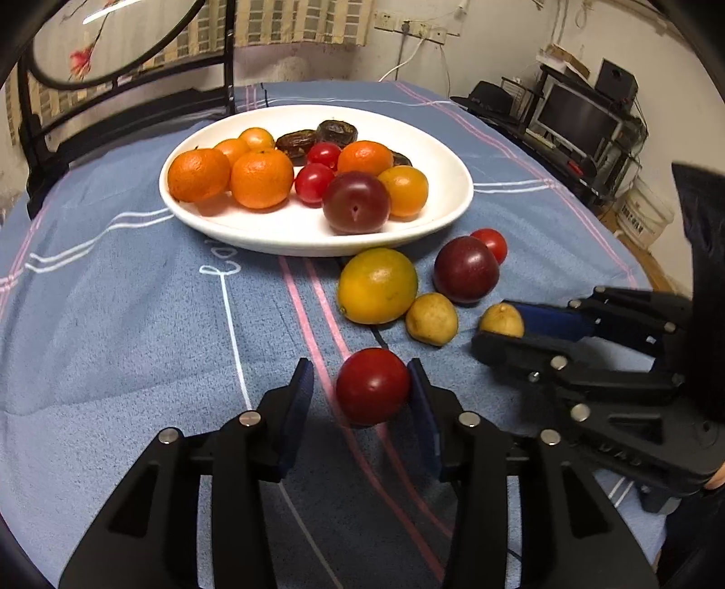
Please estimate how far the spot at pixel x=152, y=144 lies from the tomato near x=372, y=385. Tell me briefly. Estimated: 41.0cm.
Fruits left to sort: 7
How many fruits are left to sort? 7 fruits
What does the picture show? A black gripper is closing around a round red fruit on a cloth-covered table, with more fruit nearby and in a white dish behind it, while a second gripper reaches in from the right.
which of the tomato near x=372, y=385 and the spot at pixel x=321, y=345 does the camera see from farther away
Tell me briefly. The spot at pixel x=321, y=345, by depth.
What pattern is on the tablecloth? It is blue with thin pink, white and dark lines.
Please verify whether the lens is less than 20cm from the spot at pixel x=422, y=438. (Y/N) Y.
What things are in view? Fruit, a white dish, a tablecloth, black grippers, a monitor, a bucket and wall sockets.
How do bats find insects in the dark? Most insect-eating bats make high-pitched calls and listen for the echoes.
